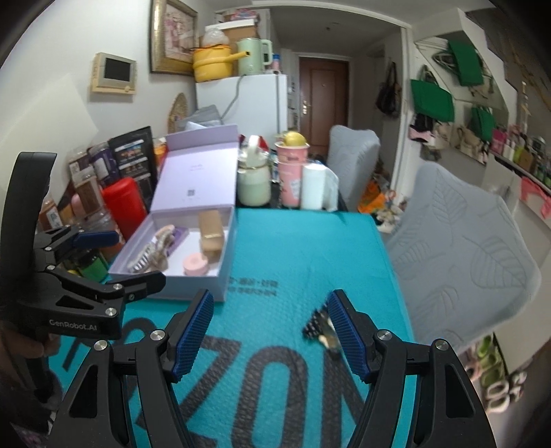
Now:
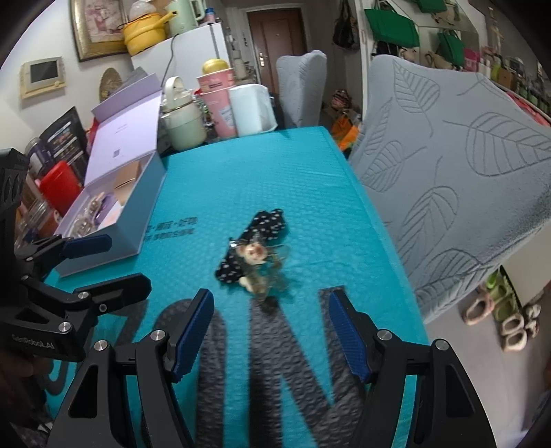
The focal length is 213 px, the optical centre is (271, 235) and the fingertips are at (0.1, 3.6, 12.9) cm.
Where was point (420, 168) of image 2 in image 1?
[438, 269]
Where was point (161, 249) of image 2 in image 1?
[247, 302]
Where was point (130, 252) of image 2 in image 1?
[218, 299]
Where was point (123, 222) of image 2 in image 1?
[219, 274]
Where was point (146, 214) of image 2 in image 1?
[228, 266]
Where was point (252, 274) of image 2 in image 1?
[329, 334]
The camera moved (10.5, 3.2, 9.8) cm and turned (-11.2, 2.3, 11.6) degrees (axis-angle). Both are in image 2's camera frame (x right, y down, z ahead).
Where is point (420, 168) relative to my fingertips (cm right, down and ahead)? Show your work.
Match in image 1: (438, 269)
Lens distortion: too large to triangulate
Estimated depth ~ 23.5 cm
Right of the camera ~ 21.2 cm
Down from the camera ~ -9.5 cm
Offset = (right, down, depth) - fingertips = (21.2, -9.5, 23.5) - (0.1, 3.6, 12.9) = (21.1, -13.1, 10.6) cm
Between the fingers? no
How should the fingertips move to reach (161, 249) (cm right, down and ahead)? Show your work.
Match in image 1: (247, 302)
Lens distortion: too large to triangulate
Estimated depth ~ 24.5 cm
Right of the camera ~ -14.0 cm
Down from the camera ~ 1.8 cm
Offset = (right, down, depth) - fingertips = (-14.0, 1.8, 24.5) - (0.1, 3.6, 12.9) = (-14.1, -1.8, 11.6) cm
Between the fingers? no
